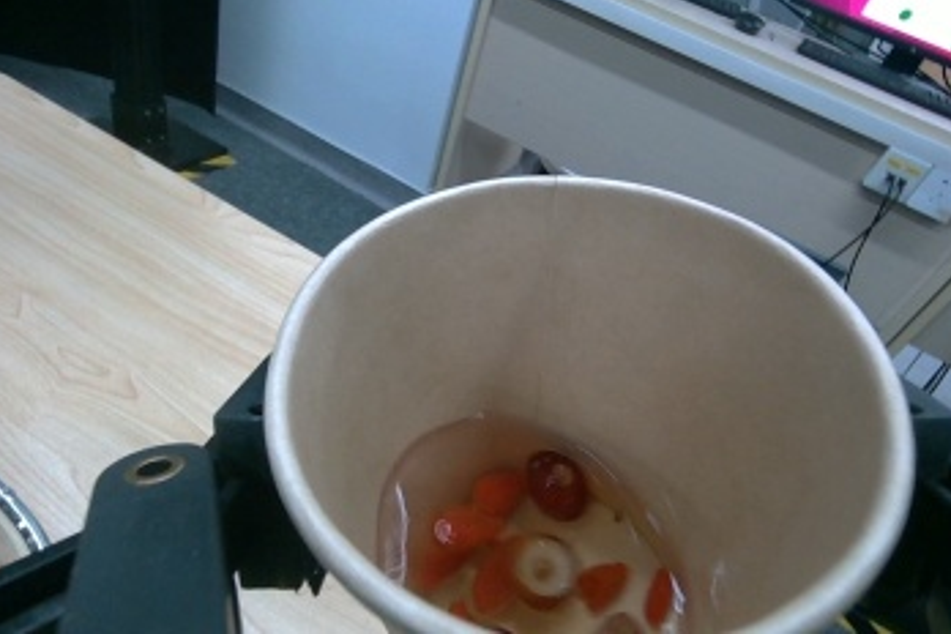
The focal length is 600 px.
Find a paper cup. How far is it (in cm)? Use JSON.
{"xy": [583, 389], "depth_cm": 12.7}
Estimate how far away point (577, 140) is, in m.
1.438
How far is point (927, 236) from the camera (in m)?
1.185
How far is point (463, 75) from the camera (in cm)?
146.4
